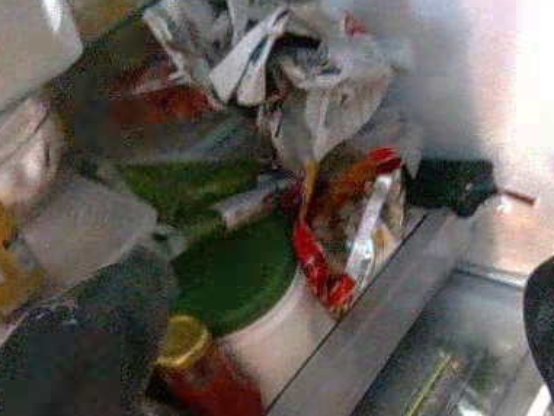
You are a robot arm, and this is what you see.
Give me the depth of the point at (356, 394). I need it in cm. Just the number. 49
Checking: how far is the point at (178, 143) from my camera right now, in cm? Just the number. 46
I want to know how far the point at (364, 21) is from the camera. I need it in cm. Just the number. 46
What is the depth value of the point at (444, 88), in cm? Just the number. 45
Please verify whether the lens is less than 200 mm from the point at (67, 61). no
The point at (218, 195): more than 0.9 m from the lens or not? no
